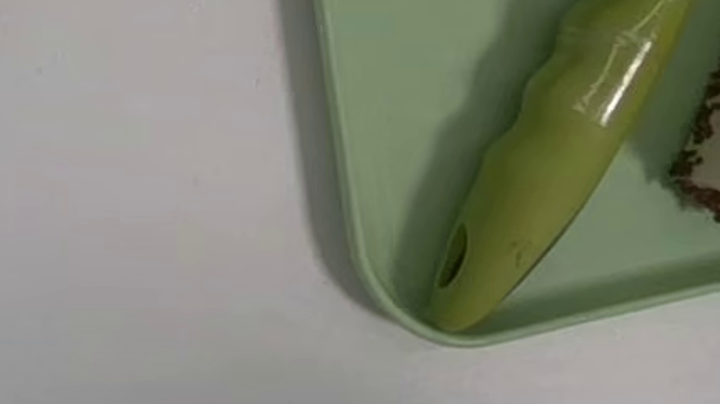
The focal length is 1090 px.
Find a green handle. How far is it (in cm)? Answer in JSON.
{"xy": [543, 167], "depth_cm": 27.9}
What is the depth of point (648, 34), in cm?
28.6
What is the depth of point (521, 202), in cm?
27.7
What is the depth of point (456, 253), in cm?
28.5
